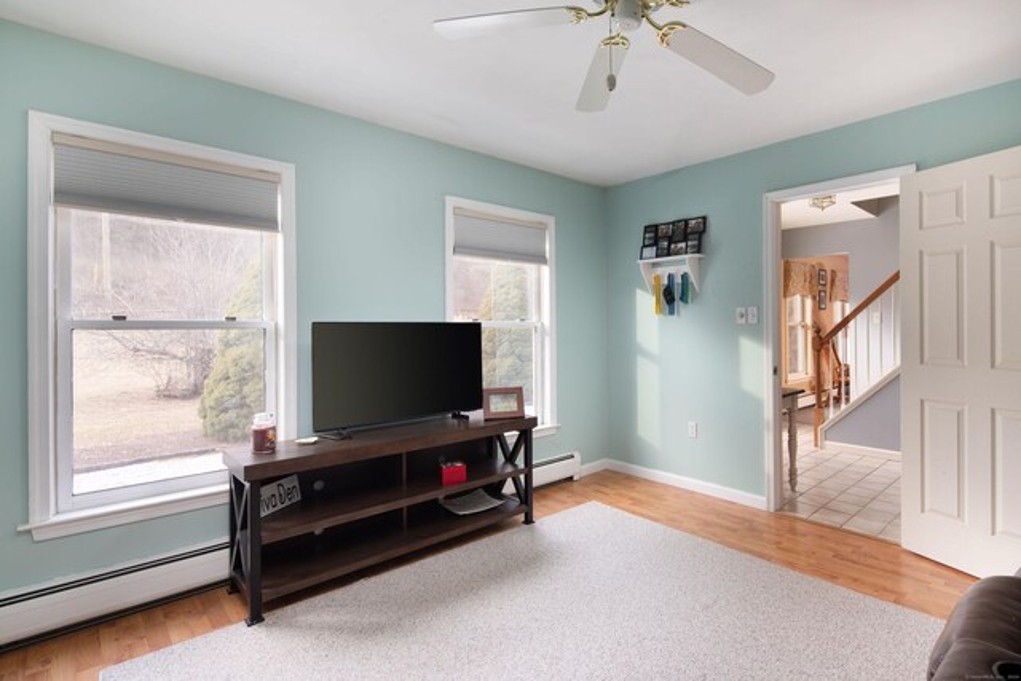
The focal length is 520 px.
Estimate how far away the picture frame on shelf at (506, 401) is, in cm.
323.0
